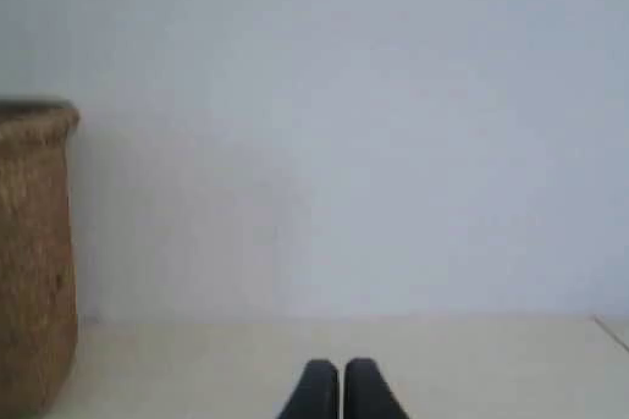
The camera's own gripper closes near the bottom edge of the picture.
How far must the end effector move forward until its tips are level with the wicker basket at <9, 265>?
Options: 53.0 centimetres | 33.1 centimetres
33.1 centimetres
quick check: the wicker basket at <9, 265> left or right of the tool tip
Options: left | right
left
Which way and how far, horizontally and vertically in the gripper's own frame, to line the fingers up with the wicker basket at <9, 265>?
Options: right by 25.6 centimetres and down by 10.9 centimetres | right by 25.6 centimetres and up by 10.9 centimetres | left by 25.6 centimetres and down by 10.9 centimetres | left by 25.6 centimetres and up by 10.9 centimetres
left by 25.6 centimetres and down by 10.9 centimetres
